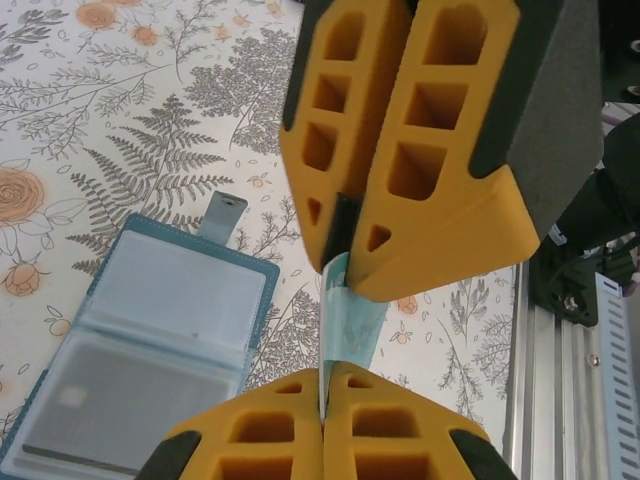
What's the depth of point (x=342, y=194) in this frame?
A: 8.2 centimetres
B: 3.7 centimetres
A: 8.2 centimetres
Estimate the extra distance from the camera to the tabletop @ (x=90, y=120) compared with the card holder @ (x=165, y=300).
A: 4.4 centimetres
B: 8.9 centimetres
A: 4.4 centimetres
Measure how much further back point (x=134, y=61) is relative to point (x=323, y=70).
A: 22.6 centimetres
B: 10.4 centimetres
A: 22.6 centimetres
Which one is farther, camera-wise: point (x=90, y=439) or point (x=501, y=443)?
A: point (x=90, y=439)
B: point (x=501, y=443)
B: point (x=501, y=443)
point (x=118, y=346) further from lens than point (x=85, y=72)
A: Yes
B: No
B: No
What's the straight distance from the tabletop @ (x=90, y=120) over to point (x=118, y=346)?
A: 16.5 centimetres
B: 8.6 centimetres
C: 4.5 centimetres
A: 16.5 centimetres
